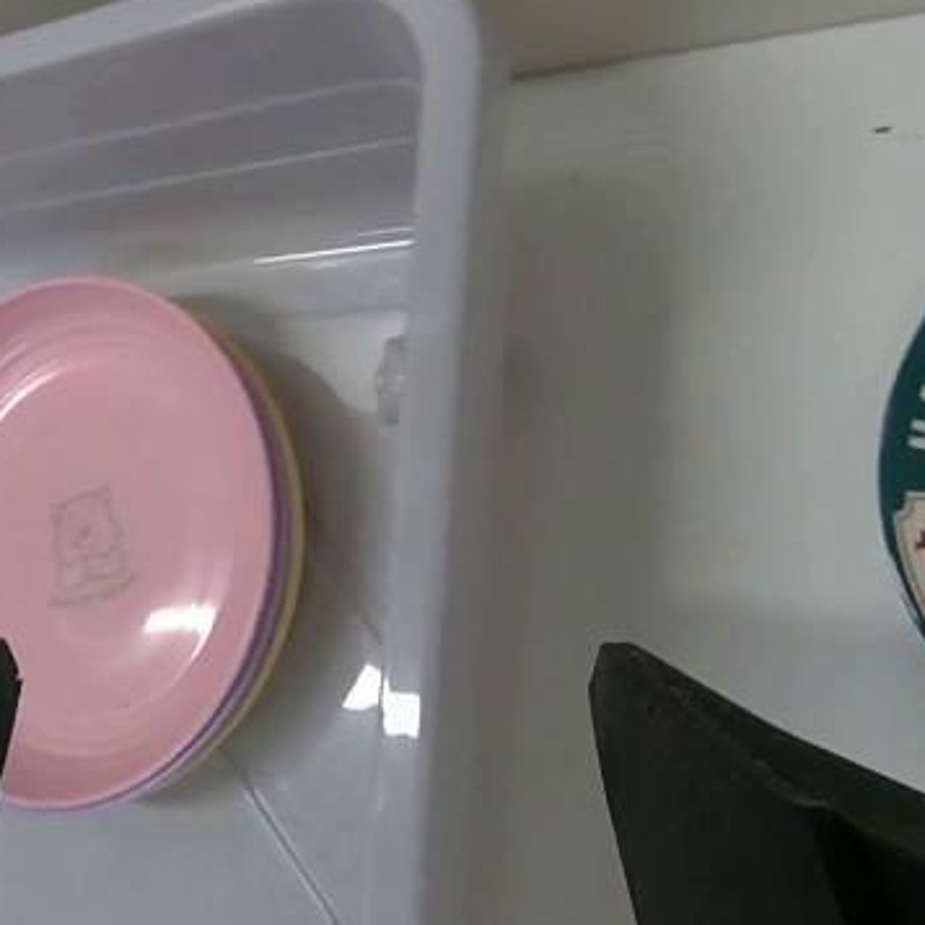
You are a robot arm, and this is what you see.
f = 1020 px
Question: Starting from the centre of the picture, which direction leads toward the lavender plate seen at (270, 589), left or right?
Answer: left

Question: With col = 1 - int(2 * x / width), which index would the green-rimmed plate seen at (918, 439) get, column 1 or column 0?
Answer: column 0

